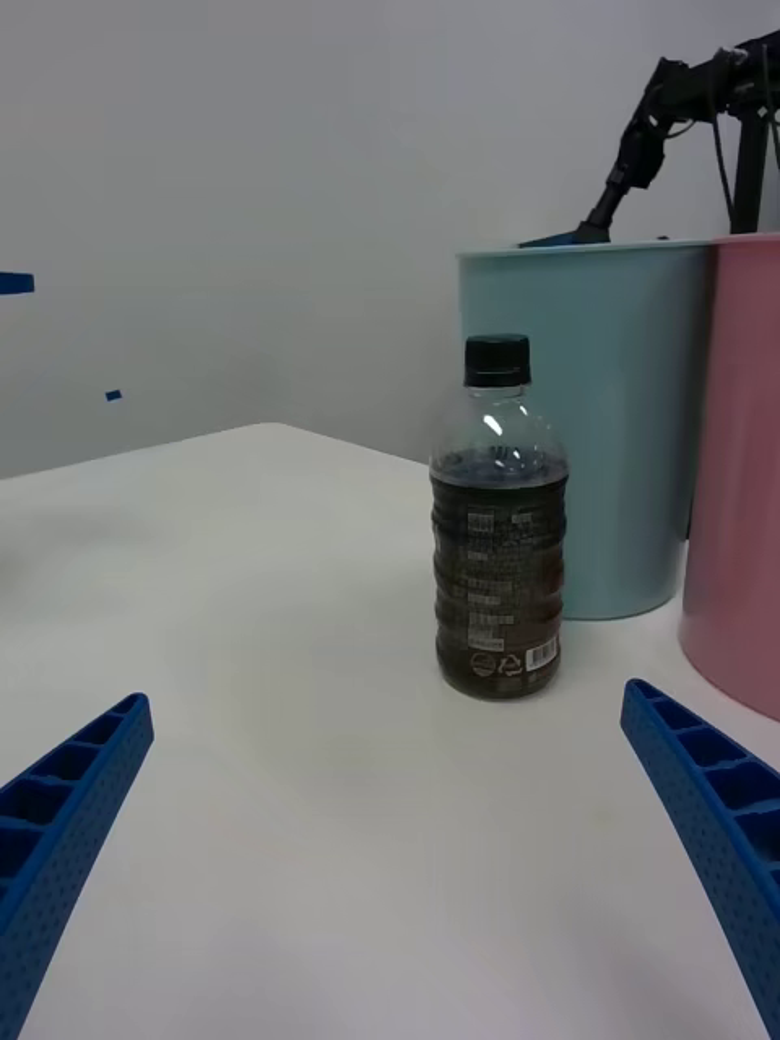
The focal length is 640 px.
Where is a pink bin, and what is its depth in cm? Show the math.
Position in the image: (732, 582)
Edge pixels: (730, 238), (730, 694)
Size in pixels = 694 - 238 = 456 px
Real size ≈ 22.2 cm
Distance = focal length × real size / size in pixels = 640 × 22.2 / 456 = 31.2 cm
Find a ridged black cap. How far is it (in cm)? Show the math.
Position in the image: (483, 359)
Edge pixels: (465, 360), (528, 360)
Size in pixels = 528 - 465 = 63 px
Real size ≈ 2.9 cm
Distance = focal length × real size / size in pixels = 640 × 2.9 / 63 = 29.5 cm
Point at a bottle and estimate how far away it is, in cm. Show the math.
Position in the image: (499, 522)
Edge pixels: (499, 337), (499, 697)
Size in pixels = 697 - 337 = 360 px
Real size ≈ 18.0 cm
Distance = focal length × real size / size in pixels = 640 × 18.0 / 360 = 32.0 cm
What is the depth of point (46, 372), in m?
1.230
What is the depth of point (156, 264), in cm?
130.8
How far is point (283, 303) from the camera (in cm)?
151.8
